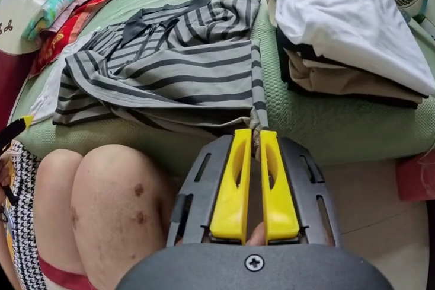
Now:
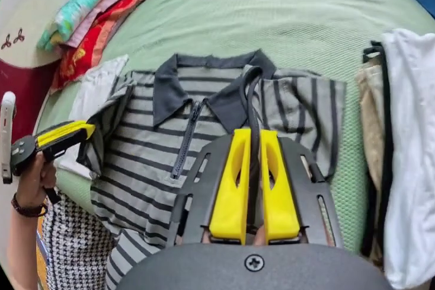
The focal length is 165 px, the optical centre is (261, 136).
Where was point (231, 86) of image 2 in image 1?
[175, 17]
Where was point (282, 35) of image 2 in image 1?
out of view
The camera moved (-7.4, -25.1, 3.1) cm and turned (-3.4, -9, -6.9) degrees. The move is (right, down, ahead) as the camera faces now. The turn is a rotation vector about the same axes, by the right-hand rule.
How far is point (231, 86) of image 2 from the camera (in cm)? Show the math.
Same point in image 1: (175, 17)
Lens distortion: too large to triangulate
Estimated depth ≈ 30.5 cm
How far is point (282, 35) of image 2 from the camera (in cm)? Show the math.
Same point in image 1: out of view, so can't triangulate
Estimated depth ≈ 35.7 cm
